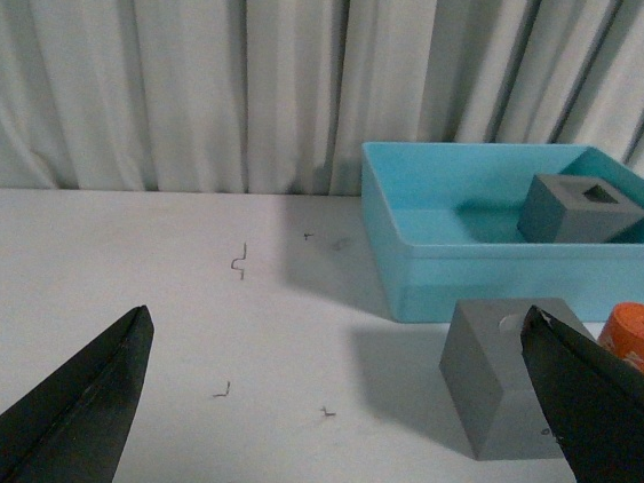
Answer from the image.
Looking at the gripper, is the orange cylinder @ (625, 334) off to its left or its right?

right

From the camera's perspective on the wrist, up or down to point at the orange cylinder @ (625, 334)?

down

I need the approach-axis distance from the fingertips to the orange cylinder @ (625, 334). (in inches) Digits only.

6.9

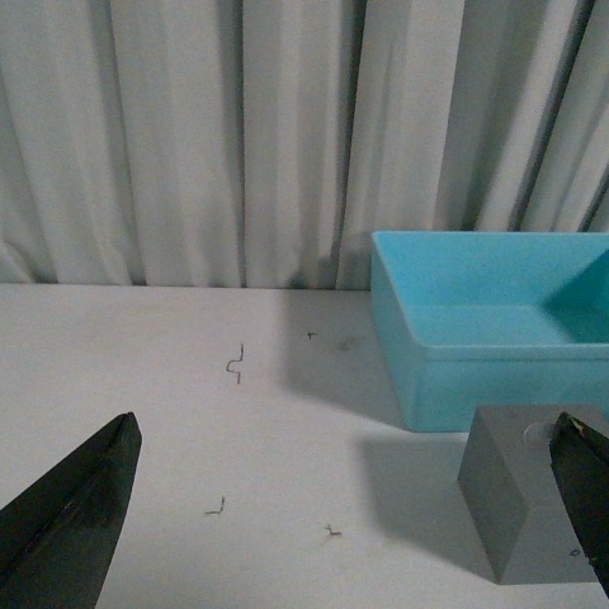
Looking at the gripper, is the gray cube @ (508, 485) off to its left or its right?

right

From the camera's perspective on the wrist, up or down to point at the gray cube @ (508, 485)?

down

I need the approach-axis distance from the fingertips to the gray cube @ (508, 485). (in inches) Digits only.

5.6

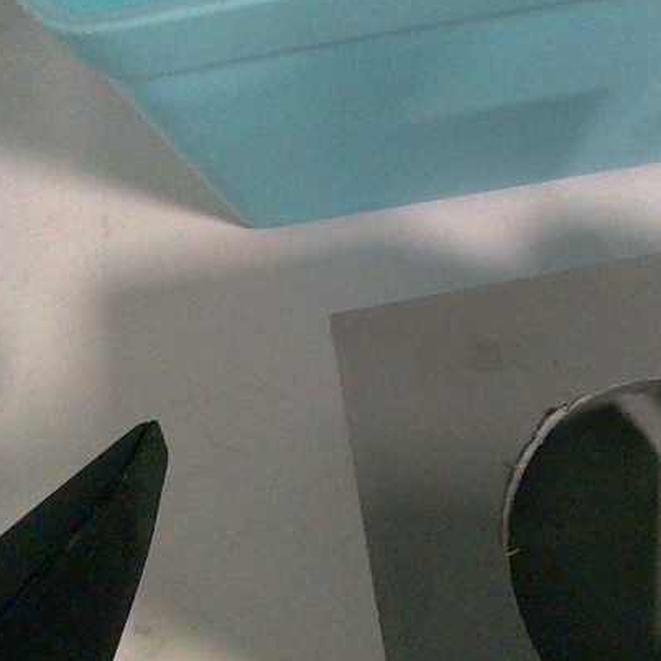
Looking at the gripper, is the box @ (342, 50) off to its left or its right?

left

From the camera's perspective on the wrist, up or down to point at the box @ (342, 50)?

up

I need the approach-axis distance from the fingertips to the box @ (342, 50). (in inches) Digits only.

1.5

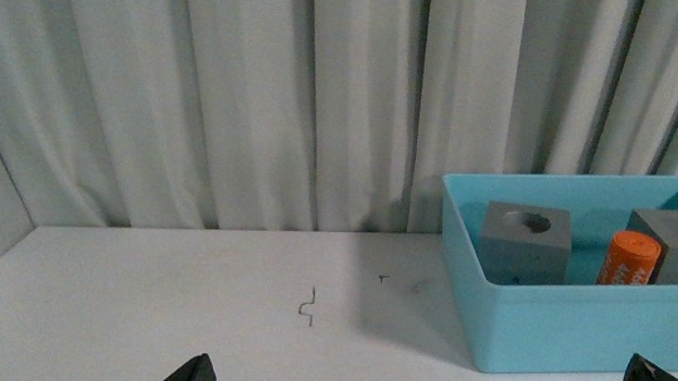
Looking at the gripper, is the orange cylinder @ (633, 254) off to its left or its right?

right

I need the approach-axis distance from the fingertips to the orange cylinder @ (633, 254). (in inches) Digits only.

12.5

